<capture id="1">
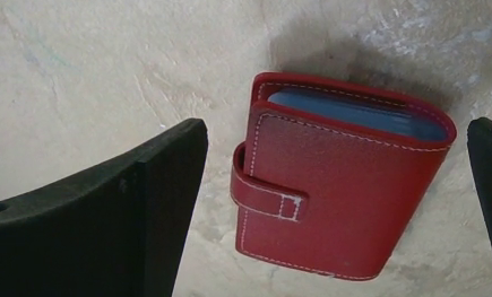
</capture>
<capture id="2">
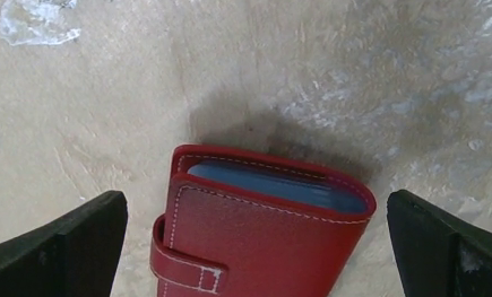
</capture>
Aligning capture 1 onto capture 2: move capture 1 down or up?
Down.
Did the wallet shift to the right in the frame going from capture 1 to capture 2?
No.
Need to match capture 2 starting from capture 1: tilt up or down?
Up.
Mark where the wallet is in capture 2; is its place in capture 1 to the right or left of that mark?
Right.
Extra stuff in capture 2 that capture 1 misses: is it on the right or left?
Right.
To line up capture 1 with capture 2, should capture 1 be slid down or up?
Down.
